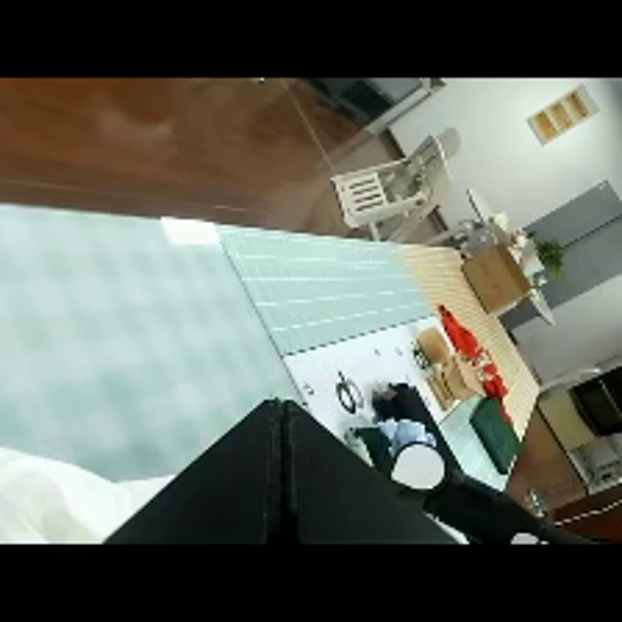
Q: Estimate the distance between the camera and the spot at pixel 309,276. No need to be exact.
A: Roughly 1.4 m
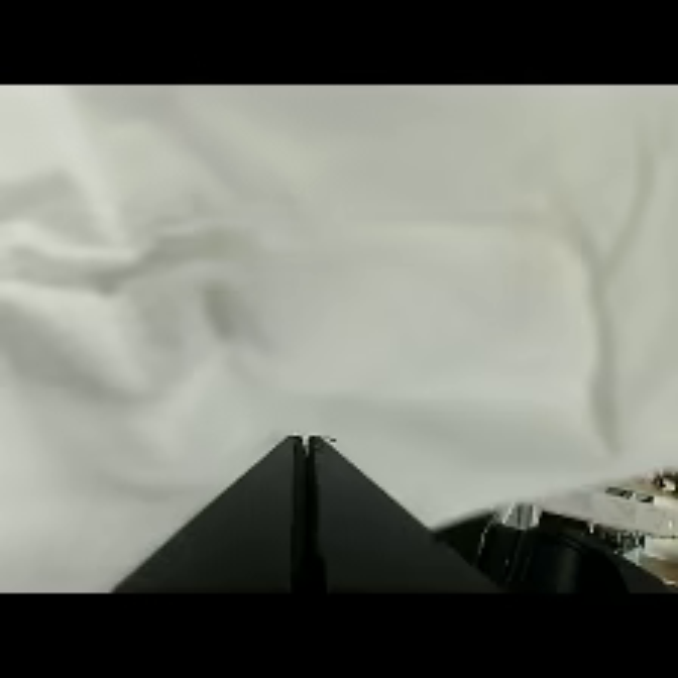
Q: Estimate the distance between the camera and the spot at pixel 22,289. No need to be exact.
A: Roughly 0.2 m
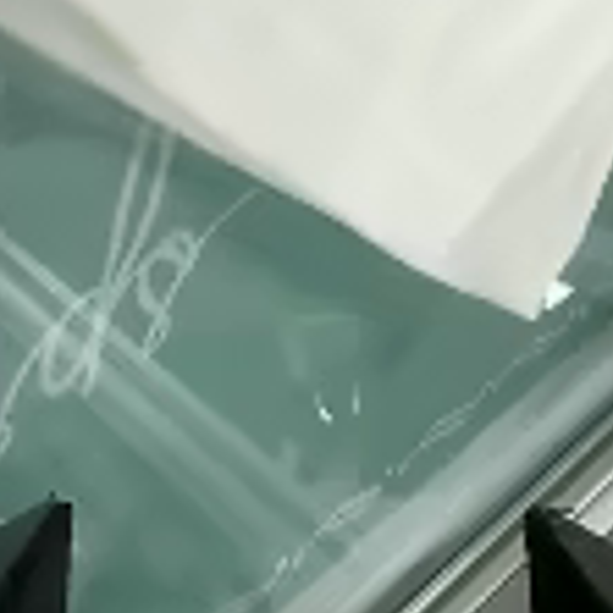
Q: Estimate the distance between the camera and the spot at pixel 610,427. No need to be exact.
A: Roughly 0.4 m
